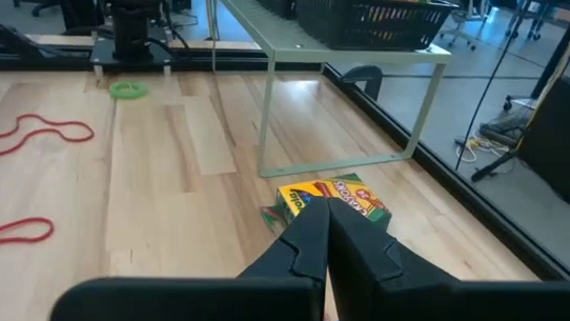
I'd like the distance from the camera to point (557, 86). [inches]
75.1 inches from the camera.

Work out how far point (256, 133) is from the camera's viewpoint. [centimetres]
Estimated at 48.7 centimetres.

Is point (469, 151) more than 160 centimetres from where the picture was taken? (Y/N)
Y

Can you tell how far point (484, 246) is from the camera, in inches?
The camera is 14.1 inches from point (484, 246).

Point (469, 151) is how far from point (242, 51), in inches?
Around 81.1 inches, point to point.

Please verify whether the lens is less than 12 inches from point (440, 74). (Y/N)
N

